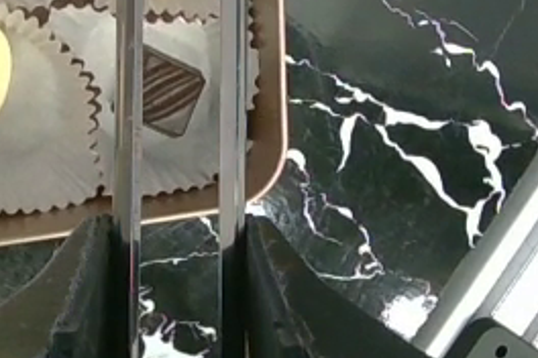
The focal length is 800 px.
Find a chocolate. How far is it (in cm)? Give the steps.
Location: (172, 84)
Edge pixels: (149, 126), (176, 60)
Size in pixels = √((176 − 149)² + (126 − 60)²) = 71 px
Real size ≈ 2.5 cm
Distance = focal length × real size / size in pixels = 800 × 2.5 / 71 = 28.2 cm
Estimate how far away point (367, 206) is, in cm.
32.8
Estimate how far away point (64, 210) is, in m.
0.26
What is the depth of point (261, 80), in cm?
26.0
